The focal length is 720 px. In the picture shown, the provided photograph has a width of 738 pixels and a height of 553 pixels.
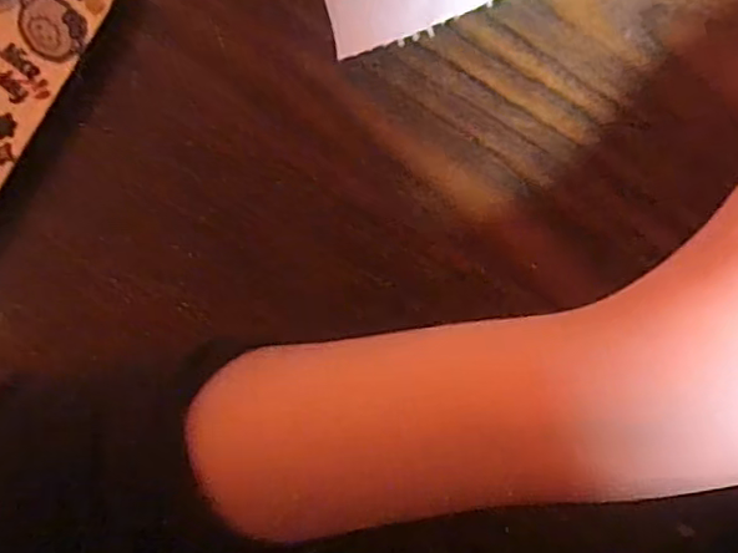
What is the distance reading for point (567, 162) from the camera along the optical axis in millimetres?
222

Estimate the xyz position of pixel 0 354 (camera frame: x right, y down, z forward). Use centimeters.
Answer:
(-13.5, 2.9, 26.3)

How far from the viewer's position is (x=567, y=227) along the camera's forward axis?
22.2cm

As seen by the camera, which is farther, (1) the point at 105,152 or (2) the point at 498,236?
(1) the point at 105,152

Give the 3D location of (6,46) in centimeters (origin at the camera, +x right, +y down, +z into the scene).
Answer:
(-12.1, -7.7, 24.0)

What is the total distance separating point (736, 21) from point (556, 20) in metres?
0.052

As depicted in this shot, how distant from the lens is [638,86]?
0.218m

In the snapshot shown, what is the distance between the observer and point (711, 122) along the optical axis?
216mm

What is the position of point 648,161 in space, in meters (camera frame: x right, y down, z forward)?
(0.086, -0.035, 0.220)

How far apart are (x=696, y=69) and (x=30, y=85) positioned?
8.38 inches

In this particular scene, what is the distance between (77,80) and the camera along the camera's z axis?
243 millimetres

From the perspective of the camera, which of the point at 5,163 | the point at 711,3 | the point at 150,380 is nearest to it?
the point at 711,3

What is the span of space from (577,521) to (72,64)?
218 millimetres

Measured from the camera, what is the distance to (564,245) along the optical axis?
0.729 ft

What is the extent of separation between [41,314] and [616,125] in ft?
0.707

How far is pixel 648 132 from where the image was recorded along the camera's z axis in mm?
219

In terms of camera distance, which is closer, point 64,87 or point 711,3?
point 711,3

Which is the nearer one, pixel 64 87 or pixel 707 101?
pixel 707 101

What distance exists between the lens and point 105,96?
0.808ft

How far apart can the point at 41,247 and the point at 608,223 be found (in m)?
0.196

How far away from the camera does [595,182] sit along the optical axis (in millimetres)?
221

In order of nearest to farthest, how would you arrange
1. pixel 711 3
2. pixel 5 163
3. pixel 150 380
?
pixel 711 3 → pixel 5 163 → pixel 150 380

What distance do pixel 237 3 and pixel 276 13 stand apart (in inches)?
0.53
